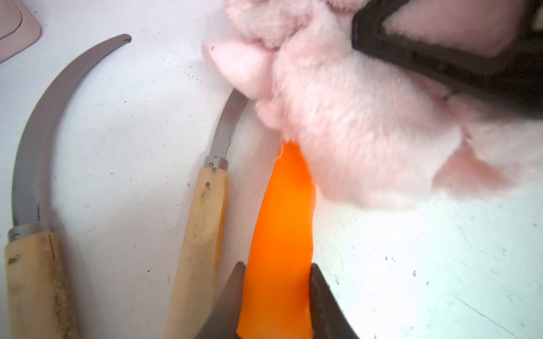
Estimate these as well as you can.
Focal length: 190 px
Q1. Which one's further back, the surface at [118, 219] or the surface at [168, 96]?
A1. The surface at [168, 96].

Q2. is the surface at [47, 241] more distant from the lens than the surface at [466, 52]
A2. Yes.

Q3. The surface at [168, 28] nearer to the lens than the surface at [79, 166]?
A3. No.

